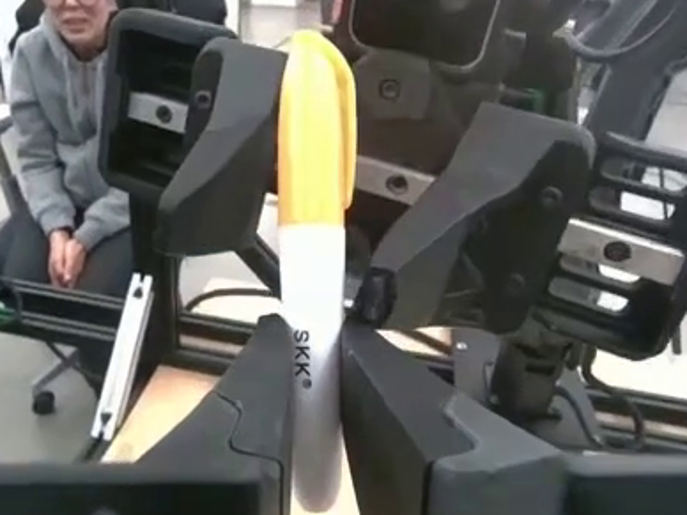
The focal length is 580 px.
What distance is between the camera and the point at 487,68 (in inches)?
6.93

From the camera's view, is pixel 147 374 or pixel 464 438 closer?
pixel 464 438

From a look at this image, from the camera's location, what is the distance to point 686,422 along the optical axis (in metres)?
0.593

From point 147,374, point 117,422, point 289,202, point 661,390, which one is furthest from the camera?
point 661,390

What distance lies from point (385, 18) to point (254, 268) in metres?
0.361

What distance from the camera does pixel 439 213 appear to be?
124 mm

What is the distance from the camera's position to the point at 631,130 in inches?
17.83

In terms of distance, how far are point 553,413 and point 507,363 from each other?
0.064 meters

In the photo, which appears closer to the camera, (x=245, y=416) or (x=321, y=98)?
(x=245, y=416)

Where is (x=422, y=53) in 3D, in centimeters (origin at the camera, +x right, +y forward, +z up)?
(2.3, 17.7, 6.2)

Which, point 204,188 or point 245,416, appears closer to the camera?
point 245,416

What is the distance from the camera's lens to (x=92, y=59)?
3.749ft

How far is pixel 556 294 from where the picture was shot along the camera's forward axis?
185mm

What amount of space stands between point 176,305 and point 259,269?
110mm

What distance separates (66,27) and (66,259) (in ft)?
1.571

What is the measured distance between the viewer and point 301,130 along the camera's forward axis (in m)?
0.102

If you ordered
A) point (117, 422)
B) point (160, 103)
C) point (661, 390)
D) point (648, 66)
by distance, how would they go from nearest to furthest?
1. point (160, 103)
2. point (648, 66)
3. point (117, 422)
4. point (661, 390)

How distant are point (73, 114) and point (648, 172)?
1.261 metres

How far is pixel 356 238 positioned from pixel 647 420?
510 millimetres

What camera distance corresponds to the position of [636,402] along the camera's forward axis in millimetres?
599

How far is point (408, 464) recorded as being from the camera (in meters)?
0.068

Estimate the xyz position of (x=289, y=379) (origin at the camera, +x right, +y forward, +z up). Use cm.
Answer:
(-0.8, 8.0, -1.7)

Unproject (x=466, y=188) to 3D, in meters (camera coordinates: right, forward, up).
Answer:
(0.027, 0.135, 0.016)
